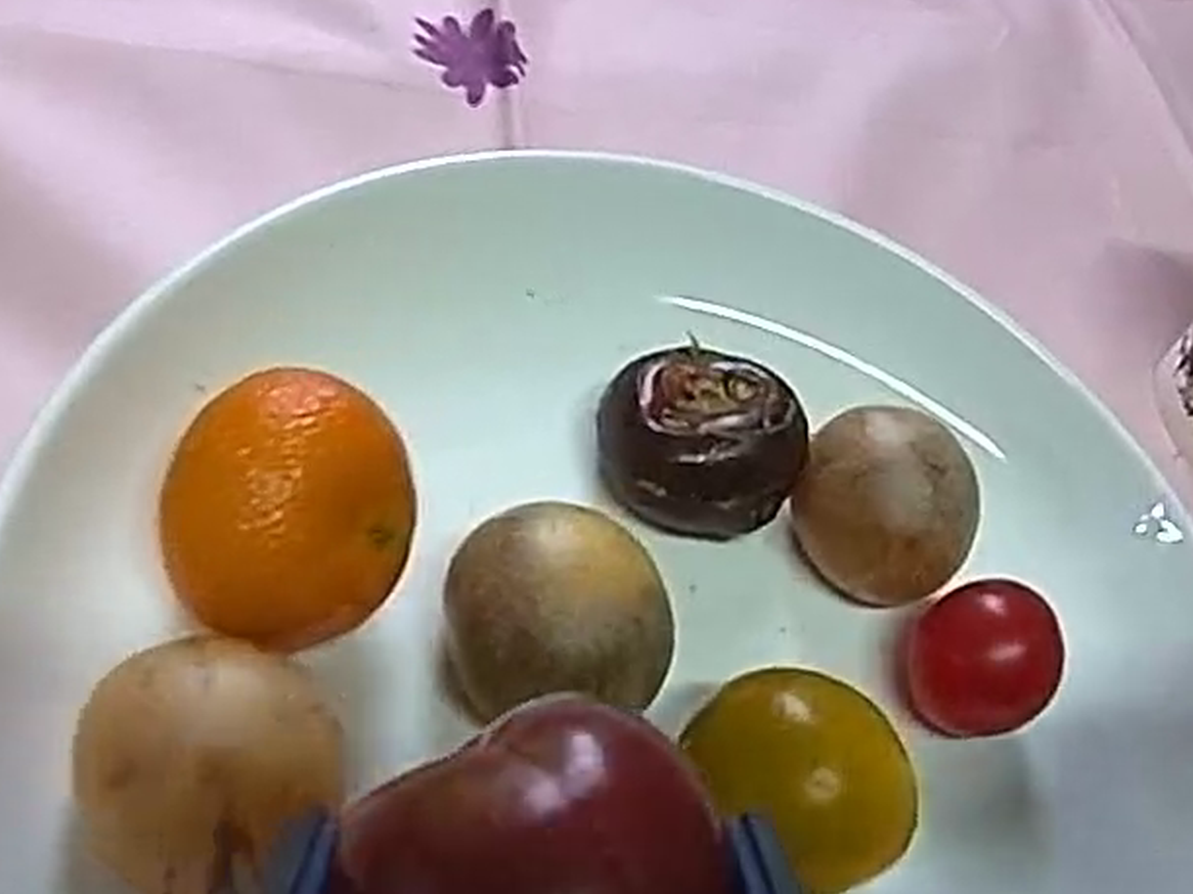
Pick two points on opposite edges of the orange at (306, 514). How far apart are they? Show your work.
Real size ≈ 4.1 cm
Edge pixels: (169, 468), (410, 549)
Size in pixels = √((410 − 169)² + (549 − 468)²) = 254 px
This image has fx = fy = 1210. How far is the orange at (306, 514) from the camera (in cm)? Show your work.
Depth = focal length × real size ÷ size in pixels = 1210 × 4.1 ÷ 254 = 19.5 cm
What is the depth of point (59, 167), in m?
0.24
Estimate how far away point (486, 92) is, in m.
0.29
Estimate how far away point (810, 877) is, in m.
0.19
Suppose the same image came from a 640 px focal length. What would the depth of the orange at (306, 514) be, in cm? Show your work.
Depth = focal length × real size ÷ size in pixels = 640 × 4.1 ÷ 254 = 10.3 cm
